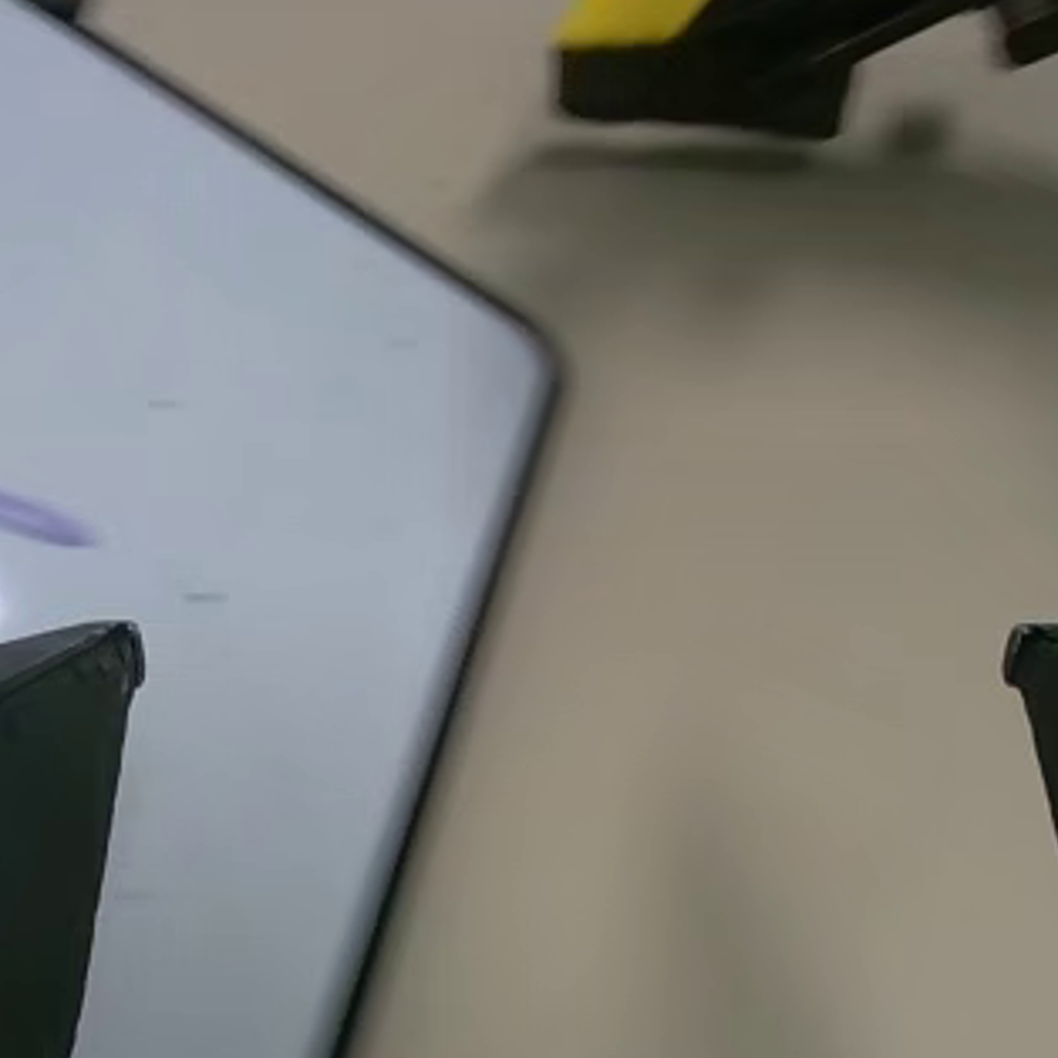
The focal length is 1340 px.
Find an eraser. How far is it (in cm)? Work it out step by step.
Position in the image: (638, 15)
Opposite edges: (565, 15), (700, 6)
Size in the image = √((700 - 565)² + (15 - 6)²) = 135 px
True size ≈ 3.1 cm
Depth = focal length · true size / size in the image = 1340 · 3.1 / 135 = 30.8 cm
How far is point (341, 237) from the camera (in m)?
0.234
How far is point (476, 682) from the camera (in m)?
0.212
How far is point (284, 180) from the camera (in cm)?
23.4
